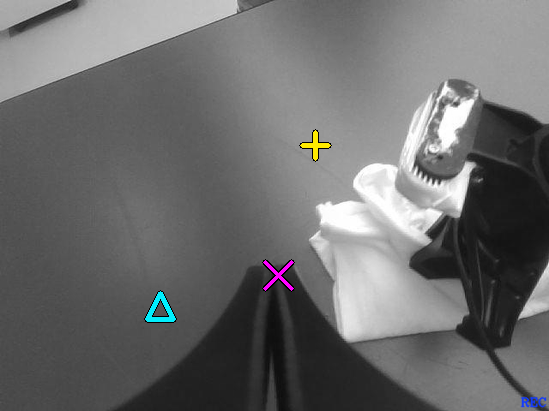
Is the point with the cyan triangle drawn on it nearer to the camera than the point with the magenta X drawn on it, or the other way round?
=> the point with the magenta X drawn on it
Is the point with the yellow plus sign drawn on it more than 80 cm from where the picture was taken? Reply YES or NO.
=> NO
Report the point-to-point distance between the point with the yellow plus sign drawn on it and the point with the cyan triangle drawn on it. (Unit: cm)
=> 23.7 cm
